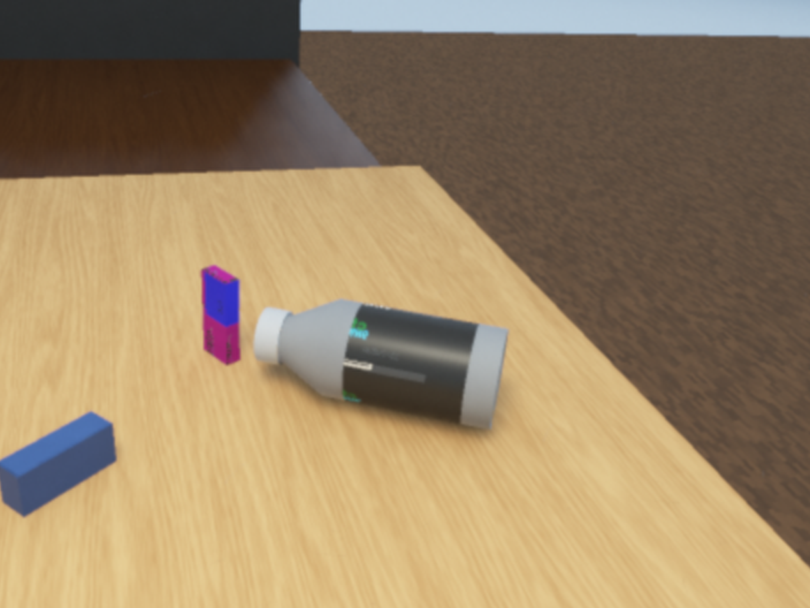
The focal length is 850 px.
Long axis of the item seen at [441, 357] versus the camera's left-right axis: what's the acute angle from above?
12 degrees
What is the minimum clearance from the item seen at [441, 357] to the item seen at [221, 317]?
18 millimetres
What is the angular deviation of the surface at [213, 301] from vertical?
0 degrees
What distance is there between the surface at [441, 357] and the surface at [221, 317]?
130 millimetres
